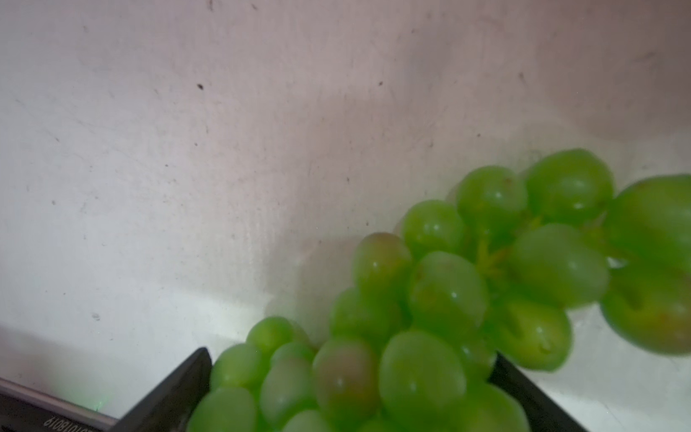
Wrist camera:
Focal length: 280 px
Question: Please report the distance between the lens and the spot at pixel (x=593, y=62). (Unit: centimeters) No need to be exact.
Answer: 7 cm

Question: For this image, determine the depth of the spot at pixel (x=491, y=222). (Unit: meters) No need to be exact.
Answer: 0.07 m

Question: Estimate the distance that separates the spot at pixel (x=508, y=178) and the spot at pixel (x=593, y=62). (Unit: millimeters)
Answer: 36 mm

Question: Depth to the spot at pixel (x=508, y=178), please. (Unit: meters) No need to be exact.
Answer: 0.07 m

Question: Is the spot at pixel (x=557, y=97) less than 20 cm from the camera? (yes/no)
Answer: yes

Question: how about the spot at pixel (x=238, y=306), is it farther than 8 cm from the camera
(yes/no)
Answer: yes

